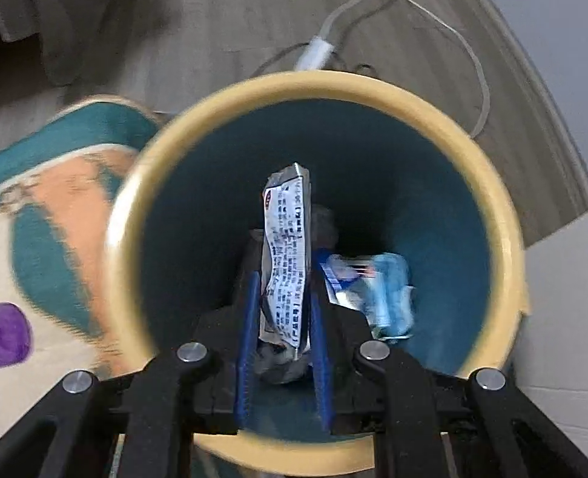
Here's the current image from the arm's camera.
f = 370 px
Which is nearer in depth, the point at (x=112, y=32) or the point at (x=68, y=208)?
point at (x=68, y=208)
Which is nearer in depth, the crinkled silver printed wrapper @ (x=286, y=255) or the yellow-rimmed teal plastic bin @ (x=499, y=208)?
crinkled silver printed wrapper
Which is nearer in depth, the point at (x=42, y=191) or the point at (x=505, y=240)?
point at (x=505, y=240)
